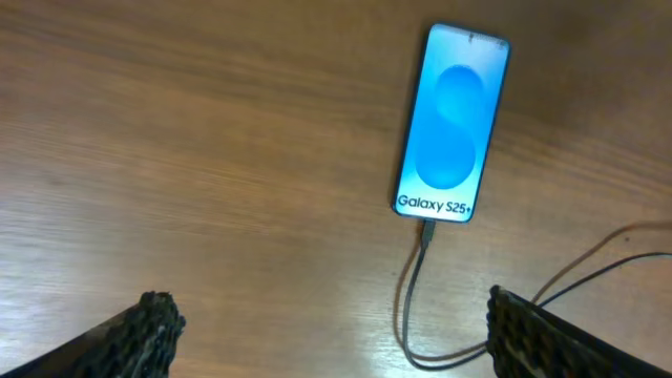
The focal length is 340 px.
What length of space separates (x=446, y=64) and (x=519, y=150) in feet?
0.352

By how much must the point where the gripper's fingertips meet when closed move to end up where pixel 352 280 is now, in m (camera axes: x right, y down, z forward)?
(0.015, 0.047, 0.206)

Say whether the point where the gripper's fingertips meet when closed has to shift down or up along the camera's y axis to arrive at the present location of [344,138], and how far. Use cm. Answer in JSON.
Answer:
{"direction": "up", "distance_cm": 7.5}

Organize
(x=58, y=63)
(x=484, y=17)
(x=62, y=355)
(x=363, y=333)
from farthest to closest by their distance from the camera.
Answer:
(x=363, y=333)
(x=484, y=17)
(x=58, y=63)
(x=62, y=355)

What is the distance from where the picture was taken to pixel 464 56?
0.275m

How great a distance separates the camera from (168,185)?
0.258m

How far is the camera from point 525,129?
30.7cm

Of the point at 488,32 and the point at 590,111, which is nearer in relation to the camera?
the point at 488,32

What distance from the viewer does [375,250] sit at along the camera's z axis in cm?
30.0

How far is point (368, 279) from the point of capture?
304mm

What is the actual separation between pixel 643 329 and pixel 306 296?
0.386 metres

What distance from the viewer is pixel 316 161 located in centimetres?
27.6

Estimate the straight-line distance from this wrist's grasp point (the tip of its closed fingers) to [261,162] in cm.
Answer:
19.0

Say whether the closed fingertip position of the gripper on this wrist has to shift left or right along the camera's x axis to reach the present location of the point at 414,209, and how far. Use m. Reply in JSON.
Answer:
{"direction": "right", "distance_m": 0.067}

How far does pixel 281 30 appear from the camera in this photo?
0.833 feet

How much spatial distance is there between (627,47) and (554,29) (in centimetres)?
8.0

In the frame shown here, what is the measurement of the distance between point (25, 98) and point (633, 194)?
53.2 centimetres

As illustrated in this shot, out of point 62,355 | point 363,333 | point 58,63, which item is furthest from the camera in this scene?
point 363,333

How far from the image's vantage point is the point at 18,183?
0.238 m

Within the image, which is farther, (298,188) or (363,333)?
(363,333)

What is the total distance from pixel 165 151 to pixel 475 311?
31.2 centimetres

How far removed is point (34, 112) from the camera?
233mm

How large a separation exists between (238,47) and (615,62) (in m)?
0.337

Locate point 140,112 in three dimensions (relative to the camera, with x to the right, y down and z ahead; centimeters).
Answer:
(-14.2, -5.6, 24.5)

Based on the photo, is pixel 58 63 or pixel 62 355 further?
pixel 58 63

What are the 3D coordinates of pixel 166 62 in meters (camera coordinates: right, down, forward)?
(-0.122, -0.091, 0.243)

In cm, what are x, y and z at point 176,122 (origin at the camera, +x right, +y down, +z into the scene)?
(-11.8, -5.0, 25.1)
